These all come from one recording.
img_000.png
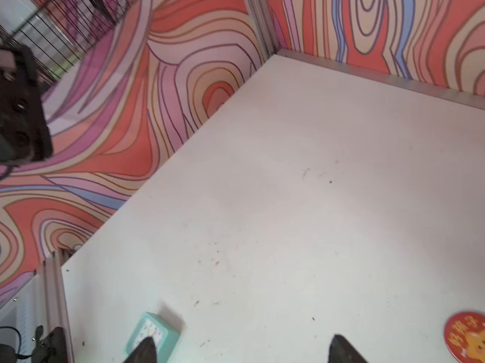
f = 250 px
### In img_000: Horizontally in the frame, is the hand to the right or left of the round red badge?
left

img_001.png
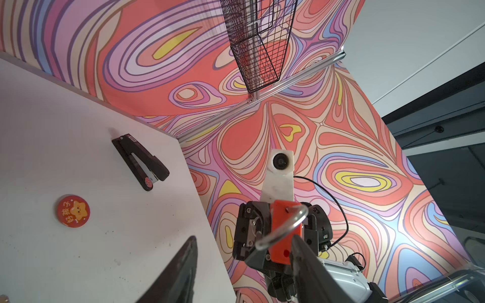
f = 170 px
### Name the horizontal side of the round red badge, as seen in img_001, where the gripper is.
right

